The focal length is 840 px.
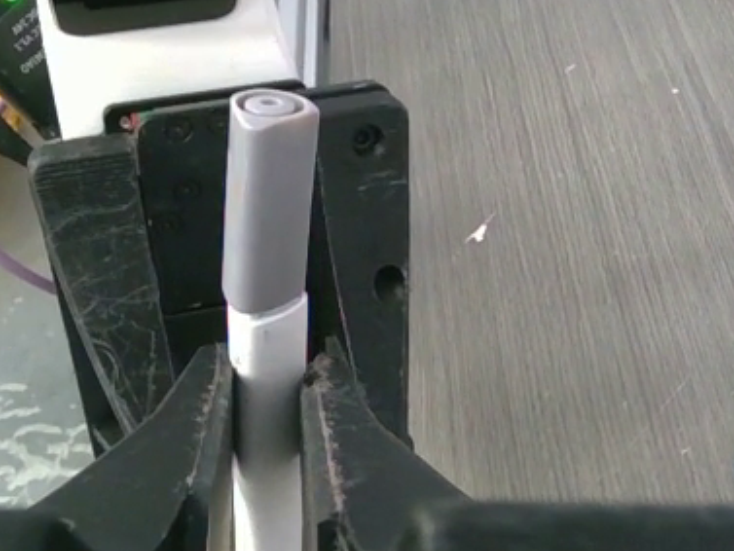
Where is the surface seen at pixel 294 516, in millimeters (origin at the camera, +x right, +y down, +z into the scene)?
(-12, 40, 141)

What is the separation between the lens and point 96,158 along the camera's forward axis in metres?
0.167

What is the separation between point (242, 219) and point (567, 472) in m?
0.293

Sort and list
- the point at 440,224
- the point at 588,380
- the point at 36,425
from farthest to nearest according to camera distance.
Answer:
the point at 36,425, the point at 440,224, the point at 588,380

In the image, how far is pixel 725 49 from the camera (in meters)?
0.463

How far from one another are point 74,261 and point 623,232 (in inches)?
12.68

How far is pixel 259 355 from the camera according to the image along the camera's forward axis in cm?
12.8

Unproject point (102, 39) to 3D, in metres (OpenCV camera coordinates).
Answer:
(-0.060, -0.053, 0.184)

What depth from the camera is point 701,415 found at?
364 mm

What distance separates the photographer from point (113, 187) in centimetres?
16.9

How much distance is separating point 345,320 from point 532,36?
1.346ft

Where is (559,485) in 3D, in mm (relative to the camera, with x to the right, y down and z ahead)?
(82, 91, 376)

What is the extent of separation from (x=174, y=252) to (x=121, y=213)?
0.048 ft

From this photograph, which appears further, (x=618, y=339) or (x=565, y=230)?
(x=565, y=230)

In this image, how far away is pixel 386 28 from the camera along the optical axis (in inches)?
24.86

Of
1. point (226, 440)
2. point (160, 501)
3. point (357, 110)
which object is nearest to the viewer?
point (160, 501)

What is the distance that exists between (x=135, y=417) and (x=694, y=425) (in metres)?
0.265

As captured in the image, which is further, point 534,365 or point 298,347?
point 534,365

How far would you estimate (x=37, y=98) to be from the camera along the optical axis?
0.249 m

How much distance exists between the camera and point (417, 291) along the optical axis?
0.475 metres

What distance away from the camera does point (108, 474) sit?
0.281ft

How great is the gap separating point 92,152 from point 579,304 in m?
0.302
